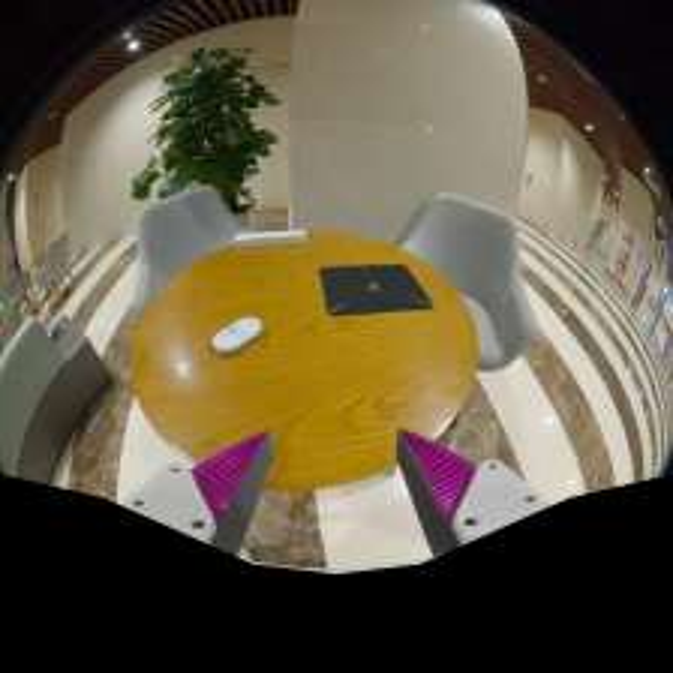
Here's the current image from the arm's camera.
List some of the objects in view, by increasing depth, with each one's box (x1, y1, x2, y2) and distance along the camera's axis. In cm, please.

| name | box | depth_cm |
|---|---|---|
| white computer mouse | [213, 318, 261, 355] | 47.0 |
| black mouse pad | [318, 264, 433, 315] | 61.5 |
| white rectangular box | [231, 231, 306, 246] | 77.4 |
| gray chair | [132, 186, 246, 318] | 110.4 |
| gray chair | [403, 192, 538, 370] | 111.6 |

